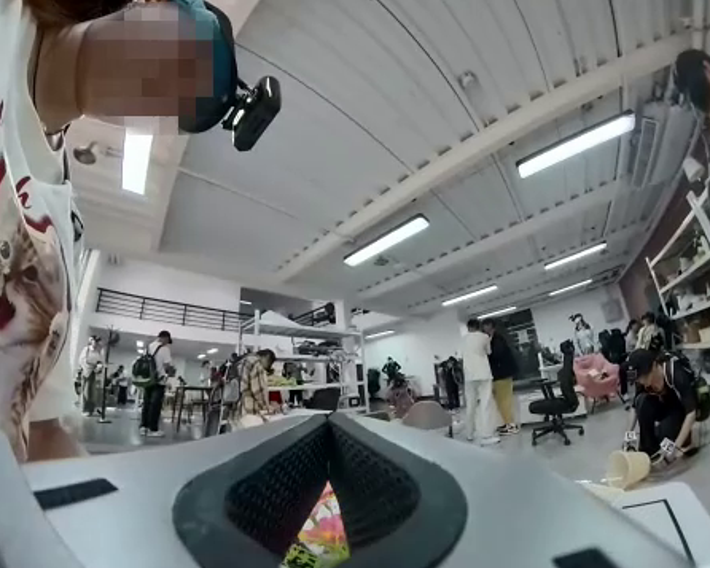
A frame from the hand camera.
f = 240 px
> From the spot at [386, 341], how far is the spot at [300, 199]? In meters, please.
3.94 metres
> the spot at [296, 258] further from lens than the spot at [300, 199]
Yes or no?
Yes
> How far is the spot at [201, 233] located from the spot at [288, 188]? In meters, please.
1.41 metres
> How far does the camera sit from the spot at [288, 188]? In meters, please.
2.34 metres
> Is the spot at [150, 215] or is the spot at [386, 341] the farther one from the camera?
The spot at [386, 341]
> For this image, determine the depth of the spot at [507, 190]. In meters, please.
2.64 metres
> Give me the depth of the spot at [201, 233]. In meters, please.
2.73 metres
